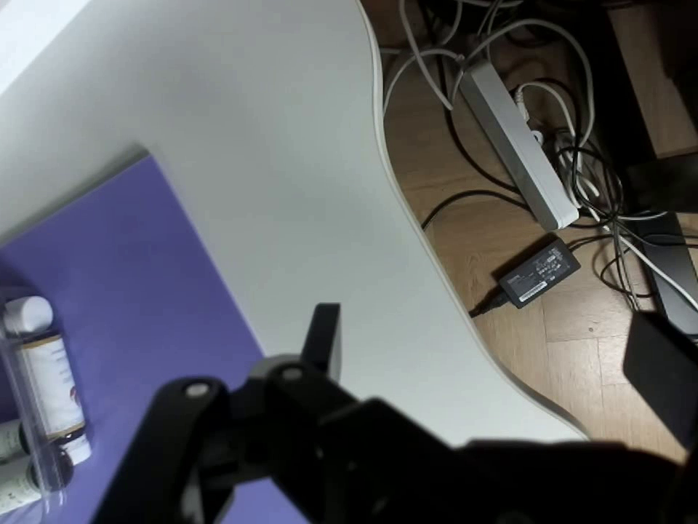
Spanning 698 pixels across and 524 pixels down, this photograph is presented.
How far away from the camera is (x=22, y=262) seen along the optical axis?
33.2 centimetres

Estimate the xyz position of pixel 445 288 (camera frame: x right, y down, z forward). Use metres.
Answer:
(0.052, 0.014, 0.283)

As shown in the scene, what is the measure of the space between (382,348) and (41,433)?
0.620 ft

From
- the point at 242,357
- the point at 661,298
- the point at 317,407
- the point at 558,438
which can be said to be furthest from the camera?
the point at 661,298

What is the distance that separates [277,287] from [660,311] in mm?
860

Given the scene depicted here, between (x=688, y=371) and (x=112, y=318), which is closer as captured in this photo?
(x=688, y=371)

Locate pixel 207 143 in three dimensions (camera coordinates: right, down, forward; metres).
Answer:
(-0.077, -0.065, 0.299)

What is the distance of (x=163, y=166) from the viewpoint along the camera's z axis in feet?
1.006

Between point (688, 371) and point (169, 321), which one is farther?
point (169, 321)

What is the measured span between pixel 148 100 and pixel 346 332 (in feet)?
0.552

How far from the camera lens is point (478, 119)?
0.949m

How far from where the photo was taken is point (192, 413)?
0.335 feet

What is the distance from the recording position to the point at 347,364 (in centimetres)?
29.8

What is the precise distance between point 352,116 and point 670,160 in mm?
635

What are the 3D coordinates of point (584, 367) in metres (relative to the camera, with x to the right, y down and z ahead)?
(0.442, 0.199, 0.973)

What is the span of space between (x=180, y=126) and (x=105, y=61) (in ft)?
0.184

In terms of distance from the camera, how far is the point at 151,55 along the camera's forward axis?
30.0cm

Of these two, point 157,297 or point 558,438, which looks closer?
point 558,438

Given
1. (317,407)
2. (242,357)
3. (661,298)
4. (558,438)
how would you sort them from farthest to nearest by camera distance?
(661,298) → (242,357) → (558,438) → (317,407)

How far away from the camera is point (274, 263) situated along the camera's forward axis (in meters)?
0.300

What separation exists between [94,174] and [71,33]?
0.078 m

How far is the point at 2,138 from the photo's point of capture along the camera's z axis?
32.5 centimetres

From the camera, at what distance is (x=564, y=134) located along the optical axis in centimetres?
88.3
